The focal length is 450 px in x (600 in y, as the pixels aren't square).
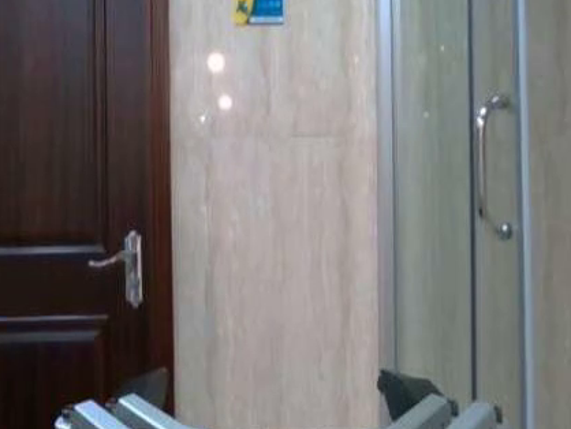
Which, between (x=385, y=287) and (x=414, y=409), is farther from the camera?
(x=385, y=287)

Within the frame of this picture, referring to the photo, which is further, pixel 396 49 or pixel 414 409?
pixel 396 49

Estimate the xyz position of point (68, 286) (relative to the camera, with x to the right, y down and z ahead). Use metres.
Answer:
(-0.562, 0.139, 1.101)

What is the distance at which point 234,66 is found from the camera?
1.070 meters

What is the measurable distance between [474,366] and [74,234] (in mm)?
944

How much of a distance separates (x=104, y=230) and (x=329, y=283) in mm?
585

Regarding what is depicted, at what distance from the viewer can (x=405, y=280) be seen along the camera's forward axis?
1.060 metres

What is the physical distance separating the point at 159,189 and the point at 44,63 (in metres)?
0.427

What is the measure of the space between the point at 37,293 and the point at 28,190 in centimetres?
20.1

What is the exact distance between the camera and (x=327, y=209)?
107.8cm

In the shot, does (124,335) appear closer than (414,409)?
No

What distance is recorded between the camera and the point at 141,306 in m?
1.116

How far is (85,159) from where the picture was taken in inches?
44.05

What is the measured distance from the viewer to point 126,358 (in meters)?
1.109

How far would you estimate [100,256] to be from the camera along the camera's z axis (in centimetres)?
111.3

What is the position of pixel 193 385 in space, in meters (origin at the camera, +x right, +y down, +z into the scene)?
(-0.221, 0.306, 1.030)

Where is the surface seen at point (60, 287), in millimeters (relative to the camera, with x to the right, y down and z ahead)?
(-583, 142, 1099)

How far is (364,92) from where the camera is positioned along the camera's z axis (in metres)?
1.100

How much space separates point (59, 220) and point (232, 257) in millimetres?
468

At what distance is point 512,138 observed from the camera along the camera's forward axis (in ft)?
2.167

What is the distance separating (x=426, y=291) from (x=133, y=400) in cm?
97.6
